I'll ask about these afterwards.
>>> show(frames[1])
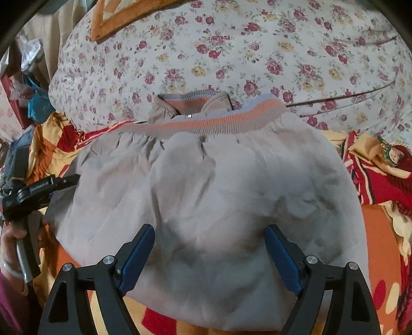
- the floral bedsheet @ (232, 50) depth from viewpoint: 24.6 centimeters
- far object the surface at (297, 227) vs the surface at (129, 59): the surface at (129, 59)
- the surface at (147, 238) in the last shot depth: 9.4 centimeters
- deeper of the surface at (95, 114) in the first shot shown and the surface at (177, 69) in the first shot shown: the surface at (95, 114) in the first shot shown
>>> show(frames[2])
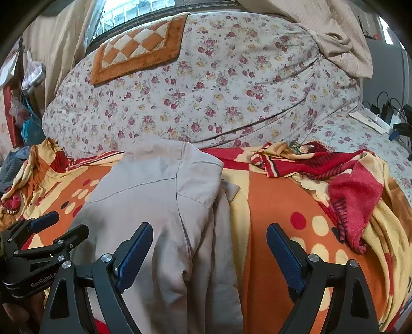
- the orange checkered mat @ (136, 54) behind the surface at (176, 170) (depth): 17.7 centimeters
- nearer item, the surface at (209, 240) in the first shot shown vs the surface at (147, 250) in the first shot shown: the surface at (147, 250) in the first shot shown
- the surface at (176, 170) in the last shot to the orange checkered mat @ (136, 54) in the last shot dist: 51.5 centimeters
